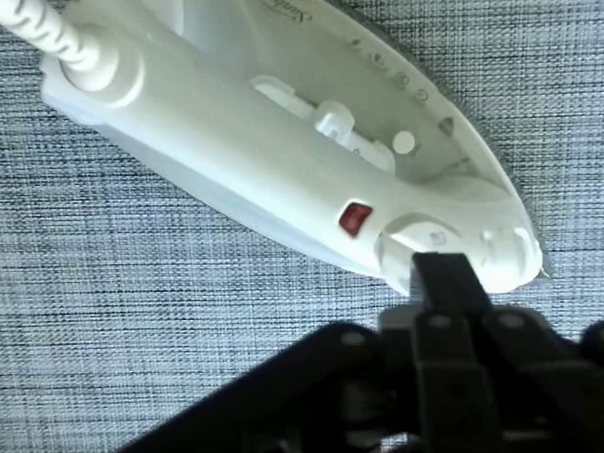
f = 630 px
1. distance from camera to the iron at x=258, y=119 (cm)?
19.3 cm
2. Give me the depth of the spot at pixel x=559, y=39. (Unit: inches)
11.4 in
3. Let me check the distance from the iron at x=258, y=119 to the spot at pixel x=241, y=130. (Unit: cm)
0.6 cm
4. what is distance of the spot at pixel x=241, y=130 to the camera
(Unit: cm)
19.2 cm
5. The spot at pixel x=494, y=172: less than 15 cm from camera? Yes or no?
no
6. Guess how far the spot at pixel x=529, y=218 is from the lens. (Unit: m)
0.292 m
